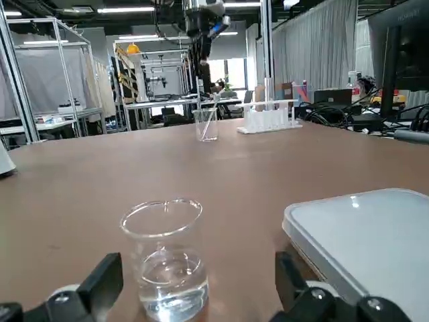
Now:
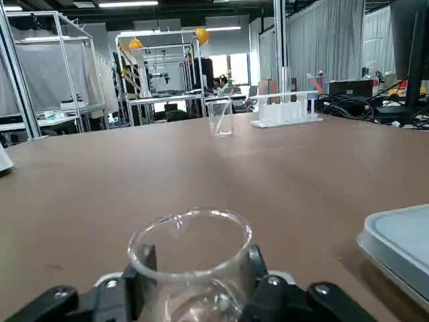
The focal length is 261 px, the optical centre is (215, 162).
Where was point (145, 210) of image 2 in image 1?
[129, 205]
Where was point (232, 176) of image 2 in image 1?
[207, 178]
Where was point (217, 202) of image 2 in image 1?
[190, 199]
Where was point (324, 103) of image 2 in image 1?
[306, 110]
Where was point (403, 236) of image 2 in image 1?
[307, 219]
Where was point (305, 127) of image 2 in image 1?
[285, 134]
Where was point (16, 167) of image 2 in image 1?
[17, 169]
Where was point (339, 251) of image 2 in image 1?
[274, 235]
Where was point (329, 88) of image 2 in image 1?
[314, 95]
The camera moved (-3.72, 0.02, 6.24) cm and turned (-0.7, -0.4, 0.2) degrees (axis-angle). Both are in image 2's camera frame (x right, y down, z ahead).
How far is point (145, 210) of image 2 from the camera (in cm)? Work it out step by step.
Match in image 1: (129, 205)
Lens distortion: small
With the camera's turn undone = (129, 205) rotated by (0.7, 0.4, -0.2) degrees = (131, 202)
Shift in x = 131 − 145 = -14 px
Pixels from centre = 131 − 215 = -84 px
Depth = (focal length × move right − pixels from centre × move ahead) ÷ shift = (261 × (-3.72) − (-84) × 6.24) ÷ (-14) = (-970.92 − (-524.16)) ÷ (-14) = -446.76 ÷ (-14) = 31.9 cm
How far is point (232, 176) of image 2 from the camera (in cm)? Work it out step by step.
Match in image 1: (207, 178)
Lens distortion: small
With the camera's turn undone = (207, 178) rotated by (0.7, 0.4, -0.2) degrees = (209, 175)
Shift in x = 209 − 232 = -23 px
Pixels from centre = 209 − 215 = -6 px
Depth = (focal length × move right − pixels from centre × move ahead) ÷ shift = (261 × (-3.72) − (-6) × 6.24) ÷ (-23) = (-970.92 − (-37.44)) ÷ (-23) = -933.48 ÷ (-23) = 40.6 cm
